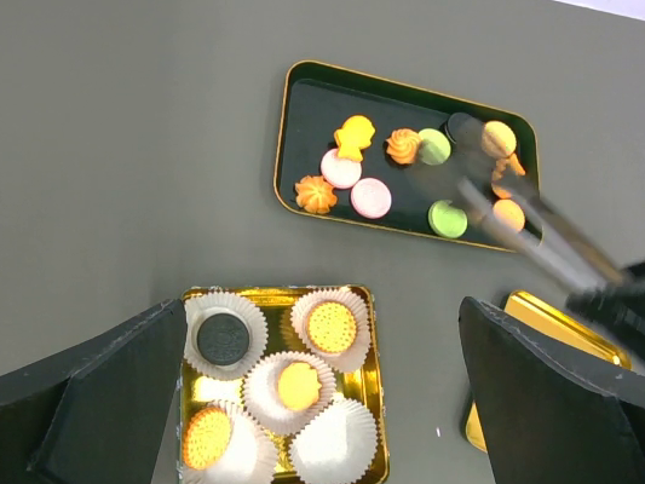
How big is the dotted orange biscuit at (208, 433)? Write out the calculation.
True span ≈ 4.8 cm
Edges: (196, 468), (217, 408)
Span in pixels = √((217 - 196)² + (468 - 408)²) = 64 px
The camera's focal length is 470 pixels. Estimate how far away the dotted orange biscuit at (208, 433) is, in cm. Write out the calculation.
Distance = focal length · true span / span in pixels = 470 · 4.8 / 64 = 35.2 cm
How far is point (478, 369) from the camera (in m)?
0.130
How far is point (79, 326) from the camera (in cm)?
40.4
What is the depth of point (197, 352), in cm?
40.6
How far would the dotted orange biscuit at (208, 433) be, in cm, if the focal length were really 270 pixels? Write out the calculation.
Distance = focal length · true span / span in pixels = 270 · 4.8 / 64 = 20.2 cm
